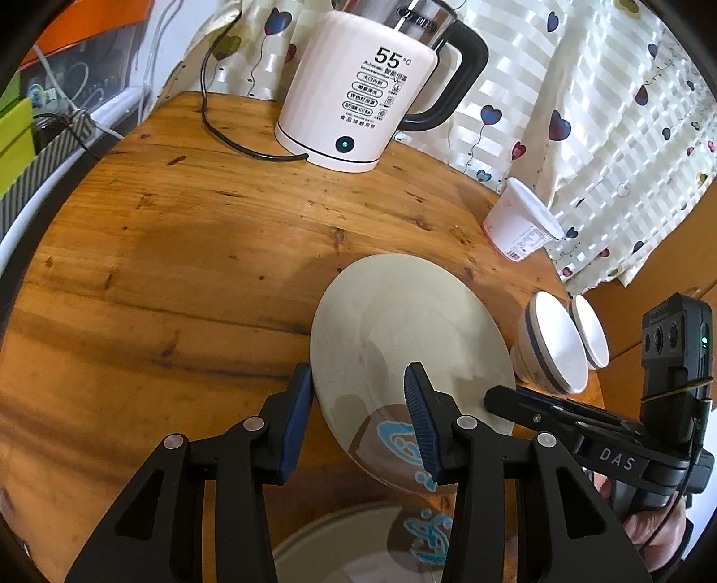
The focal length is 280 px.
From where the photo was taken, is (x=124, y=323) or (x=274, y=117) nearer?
(x=124, y=323)

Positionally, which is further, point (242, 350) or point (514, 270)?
point (514, 270)

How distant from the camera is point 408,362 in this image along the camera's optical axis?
0.152 metres

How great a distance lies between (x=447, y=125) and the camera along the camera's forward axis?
413mm

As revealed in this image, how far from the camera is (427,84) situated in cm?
30.6

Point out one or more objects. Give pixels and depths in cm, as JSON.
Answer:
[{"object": "grey plate", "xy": [403, 332], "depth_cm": 15.9}, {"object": "tabletop", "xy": [179, 268], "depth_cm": 15.8}]

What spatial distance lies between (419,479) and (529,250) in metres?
0.359

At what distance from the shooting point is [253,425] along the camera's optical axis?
76 mm

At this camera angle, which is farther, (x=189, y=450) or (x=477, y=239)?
(x=477, y=239)

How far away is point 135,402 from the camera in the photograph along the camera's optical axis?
0.108 meters

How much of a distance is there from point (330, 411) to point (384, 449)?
3.1 cm

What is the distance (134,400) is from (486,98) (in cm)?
62.4

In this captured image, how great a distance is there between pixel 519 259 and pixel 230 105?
490mm

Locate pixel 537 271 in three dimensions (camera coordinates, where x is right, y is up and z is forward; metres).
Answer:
(0.317, 0.051, 0.407)

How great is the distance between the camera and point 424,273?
0.181m

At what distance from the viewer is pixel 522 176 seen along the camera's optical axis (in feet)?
1.660

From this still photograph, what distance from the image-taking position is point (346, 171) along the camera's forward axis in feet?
0.967

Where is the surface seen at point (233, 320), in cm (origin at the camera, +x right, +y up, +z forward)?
(-7.7, -1.3, 16.0)
